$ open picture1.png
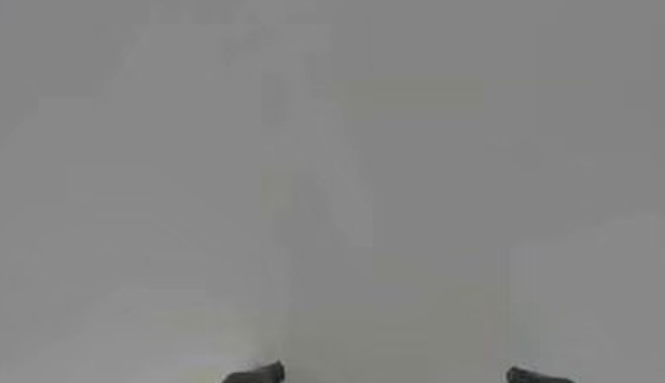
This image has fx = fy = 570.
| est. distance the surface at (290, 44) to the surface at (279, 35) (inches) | 0.6 |
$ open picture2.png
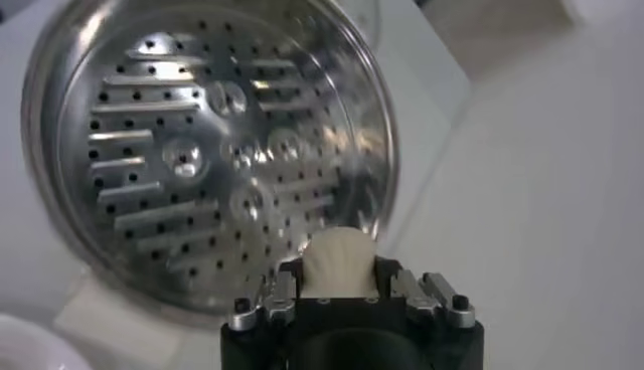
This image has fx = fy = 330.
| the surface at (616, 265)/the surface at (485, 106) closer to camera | surface at (616, 265) |
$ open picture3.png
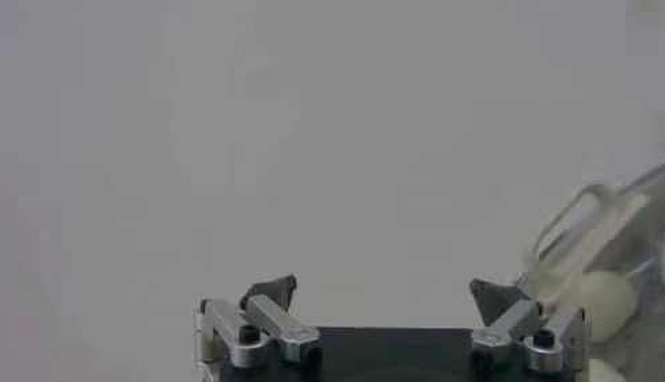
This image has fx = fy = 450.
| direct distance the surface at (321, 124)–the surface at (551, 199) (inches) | 14.6 |
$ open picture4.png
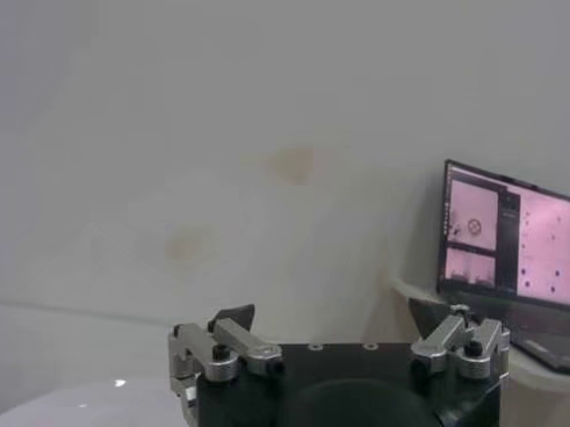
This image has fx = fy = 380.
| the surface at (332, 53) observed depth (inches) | 26.4 |
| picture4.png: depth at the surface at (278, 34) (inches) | 25.6 |
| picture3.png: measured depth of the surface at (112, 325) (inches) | 25.5 |
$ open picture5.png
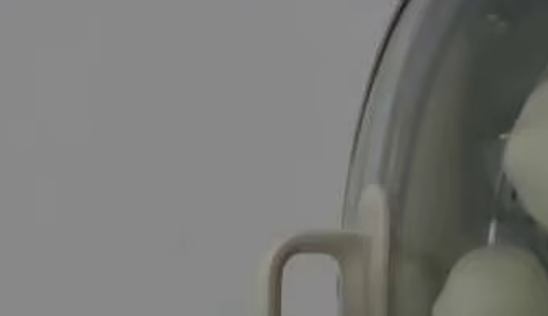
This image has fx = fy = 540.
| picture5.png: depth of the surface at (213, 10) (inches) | 22.2 |
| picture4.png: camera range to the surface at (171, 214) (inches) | 25.9 |
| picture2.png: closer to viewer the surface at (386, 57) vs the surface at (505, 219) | surface at (505, 219) |
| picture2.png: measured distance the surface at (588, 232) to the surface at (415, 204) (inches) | 11.3 |
